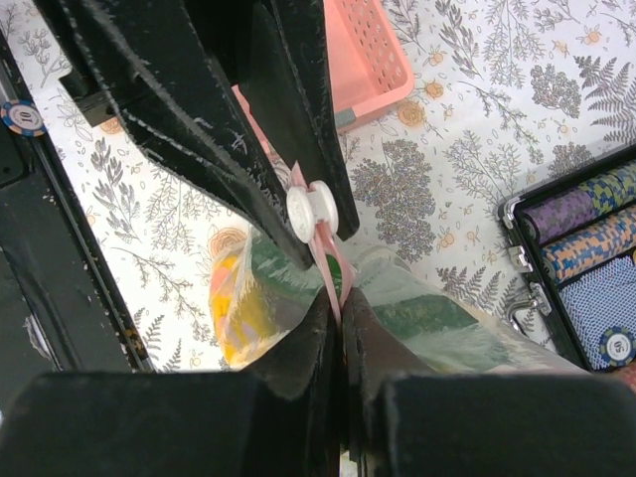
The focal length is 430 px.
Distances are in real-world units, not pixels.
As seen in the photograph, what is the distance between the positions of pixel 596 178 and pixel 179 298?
44.3 centimetres

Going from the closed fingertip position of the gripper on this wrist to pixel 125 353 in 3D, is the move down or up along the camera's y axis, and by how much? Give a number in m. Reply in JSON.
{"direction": "down", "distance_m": 0.091}

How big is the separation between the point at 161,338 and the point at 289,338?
36.9 cm

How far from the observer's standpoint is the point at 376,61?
1.406 feet

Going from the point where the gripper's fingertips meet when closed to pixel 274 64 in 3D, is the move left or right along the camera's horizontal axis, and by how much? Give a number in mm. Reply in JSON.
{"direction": "left", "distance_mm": 21}

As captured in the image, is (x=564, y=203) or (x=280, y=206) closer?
(x=280, y=206)

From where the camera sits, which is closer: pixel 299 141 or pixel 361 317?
pixel 361 317

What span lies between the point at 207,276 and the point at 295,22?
345 mm

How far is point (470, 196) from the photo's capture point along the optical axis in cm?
45.7

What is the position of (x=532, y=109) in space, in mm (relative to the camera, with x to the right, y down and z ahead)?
(242, -146, 471)

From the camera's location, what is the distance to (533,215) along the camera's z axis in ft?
1.360

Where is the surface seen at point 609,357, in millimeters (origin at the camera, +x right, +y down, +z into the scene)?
(298, 121, 417)

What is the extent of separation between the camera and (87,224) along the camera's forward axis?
17.29 inches

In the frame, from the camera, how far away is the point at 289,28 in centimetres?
12.2

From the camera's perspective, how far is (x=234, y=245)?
438 millimetres

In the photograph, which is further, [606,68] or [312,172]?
[606,68]

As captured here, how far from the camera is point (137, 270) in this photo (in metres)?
0.433

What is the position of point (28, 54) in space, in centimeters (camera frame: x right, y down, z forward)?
(-29.2, -18.6, 45.1)

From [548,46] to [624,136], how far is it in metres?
0.137

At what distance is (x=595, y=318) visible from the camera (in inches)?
16.59

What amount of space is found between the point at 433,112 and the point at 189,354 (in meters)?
0.358

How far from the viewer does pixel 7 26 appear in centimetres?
45.3

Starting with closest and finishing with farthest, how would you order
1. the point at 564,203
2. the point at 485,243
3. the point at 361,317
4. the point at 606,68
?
the point at 361,317 → the point at 564,203 → the point at 485,243 → the point at 606,68

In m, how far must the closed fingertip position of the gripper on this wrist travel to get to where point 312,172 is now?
0.044

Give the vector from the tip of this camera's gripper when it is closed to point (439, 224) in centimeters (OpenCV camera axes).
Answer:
(12.2, -3.5, 30.3)

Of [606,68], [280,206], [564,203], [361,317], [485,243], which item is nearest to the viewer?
[361,317]

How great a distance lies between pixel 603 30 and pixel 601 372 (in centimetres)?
39.3
